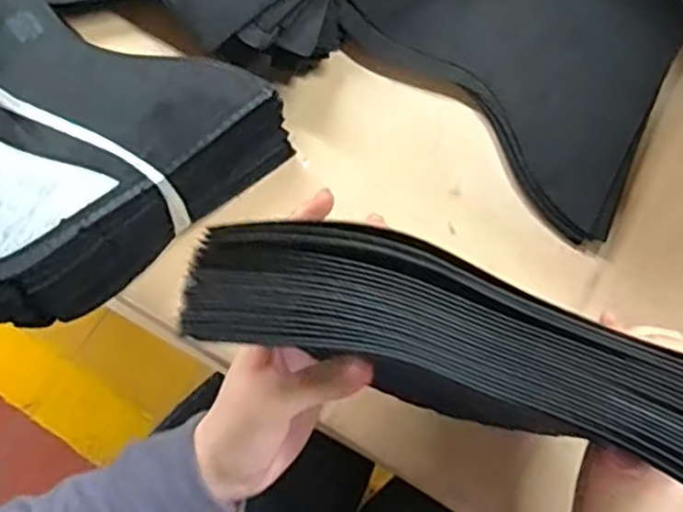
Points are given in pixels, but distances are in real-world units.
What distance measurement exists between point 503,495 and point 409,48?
32.3cm

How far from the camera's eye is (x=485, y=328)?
11.79 inches

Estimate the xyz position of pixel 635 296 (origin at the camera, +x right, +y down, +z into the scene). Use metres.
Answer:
(0.207, 0.026, 0.498)

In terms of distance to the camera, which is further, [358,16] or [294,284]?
[358,16]

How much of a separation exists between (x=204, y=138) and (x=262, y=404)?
0.651 ft

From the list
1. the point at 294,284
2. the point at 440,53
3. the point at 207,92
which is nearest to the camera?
the point at 294,284

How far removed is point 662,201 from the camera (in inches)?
20.06

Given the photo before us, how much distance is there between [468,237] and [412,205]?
4.7 centimetres

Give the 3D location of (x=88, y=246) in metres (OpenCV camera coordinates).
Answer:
(-0.156, -0.008, 0.458)

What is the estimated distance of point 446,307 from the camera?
0.984 ft

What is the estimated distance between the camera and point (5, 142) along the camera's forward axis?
46.3 centimetres

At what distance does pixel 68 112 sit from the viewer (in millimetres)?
480

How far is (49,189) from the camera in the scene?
0.456m

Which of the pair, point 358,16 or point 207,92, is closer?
point 207,92

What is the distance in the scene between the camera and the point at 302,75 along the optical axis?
545 millimetres

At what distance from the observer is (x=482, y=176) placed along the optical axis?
1.709 ft

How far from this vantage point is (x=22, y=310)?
47.1 centimetres

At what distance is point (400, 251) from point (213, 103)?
234 mm

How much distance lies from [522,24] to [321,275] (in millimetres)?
328

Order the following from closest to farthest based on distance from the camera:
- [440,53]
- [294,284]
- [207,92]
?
[294,284] → [207,92] → [440,53]

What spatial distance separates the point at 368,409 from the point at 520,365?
0.214 meters

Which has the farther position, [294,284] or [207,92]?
[207,92]

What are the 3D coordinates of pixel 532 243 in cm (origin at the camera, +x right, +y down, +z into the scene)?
(13.8, -1.1, 51.1)
